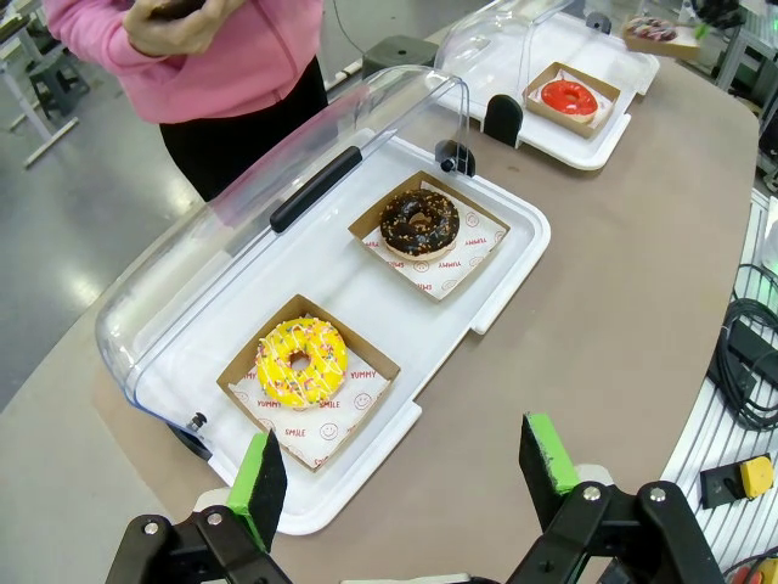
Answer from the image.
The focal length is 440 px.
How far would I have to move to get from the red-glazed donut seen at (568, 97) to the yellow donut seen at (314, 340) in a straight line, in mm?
~528 mm.
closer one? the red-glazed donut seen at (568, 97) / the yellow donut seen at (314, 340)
The yellow donut.
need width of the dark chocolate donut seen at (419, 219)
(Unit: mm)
~94 mm.
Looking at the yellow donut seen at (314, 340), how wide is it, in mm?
~91 mm.
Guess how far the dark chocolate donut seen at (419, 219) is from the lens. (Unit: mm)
~505 mm.
